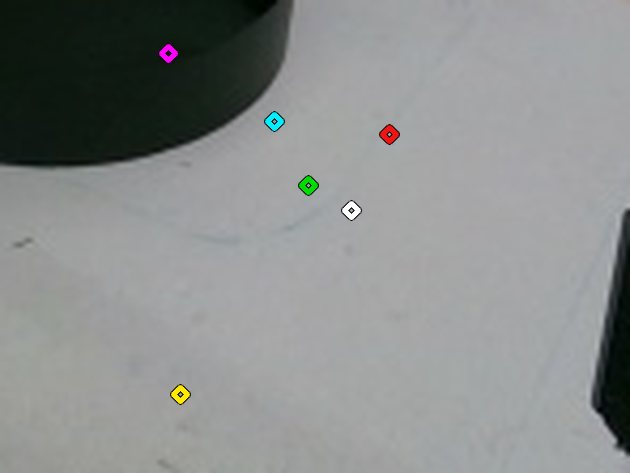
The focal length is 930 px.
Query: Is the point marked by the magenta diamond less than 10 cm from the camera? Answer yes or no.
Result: No.
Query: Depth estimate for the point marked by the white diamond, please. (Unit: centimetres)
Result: 26.6
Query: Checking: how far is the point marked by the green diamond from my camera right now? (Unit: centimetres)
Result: 27.1
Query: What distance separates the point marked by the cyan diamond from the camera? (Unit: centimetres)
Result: 29.0
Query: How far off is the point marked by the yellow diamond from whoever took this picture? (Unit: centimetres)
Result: 21.1
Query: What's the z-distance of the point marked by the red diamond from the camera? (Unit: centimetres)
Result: 29.4
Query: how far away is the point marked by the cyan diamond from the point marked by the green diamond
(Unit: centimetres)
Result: 3.0
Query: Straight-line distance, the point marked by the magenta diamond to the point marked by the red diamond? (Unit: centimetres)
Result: 7.8
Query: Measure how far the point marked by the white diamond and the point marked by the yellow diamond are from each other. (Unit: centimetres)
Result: 8.1
